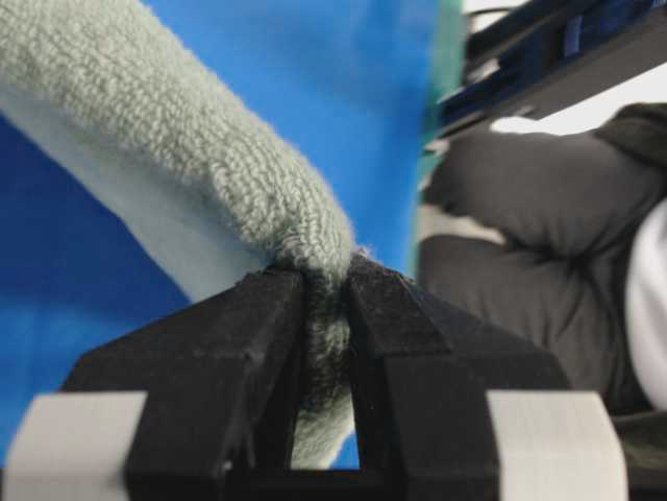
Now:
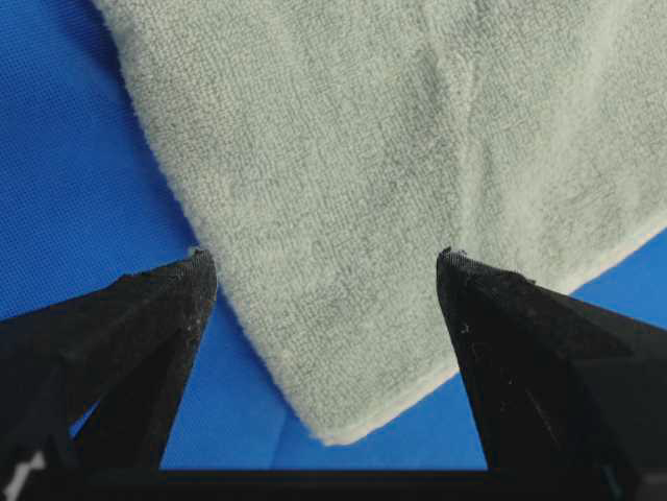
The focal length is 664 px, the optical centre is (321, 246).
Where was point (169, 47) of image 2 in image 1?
out of view
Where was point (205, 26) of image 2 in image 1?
out of view
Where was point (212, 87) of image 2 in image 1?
out of view
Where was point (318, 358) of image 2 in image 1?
out of view
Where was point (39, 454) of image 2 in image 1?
on the gripper
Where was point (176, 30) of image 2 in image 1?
out of view
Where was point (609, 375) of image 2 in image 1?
on the gripper
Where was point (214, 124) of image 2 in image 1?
out of view
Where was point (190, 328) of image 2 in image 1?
on the gripper
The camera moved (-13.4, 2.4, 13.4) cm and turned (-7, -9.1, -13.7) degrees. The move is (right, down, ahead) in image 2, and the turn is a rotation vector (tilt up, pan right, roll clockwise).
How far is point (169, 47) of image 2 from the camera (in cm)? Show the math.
Match in image 1: out of view, so can't triangulate
Depth ≈ 23.0 cm
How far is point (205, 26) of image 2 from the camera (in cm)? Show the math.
Match in image 1: out of view, so can't triangulate
Depth ≈ 23.2 cm
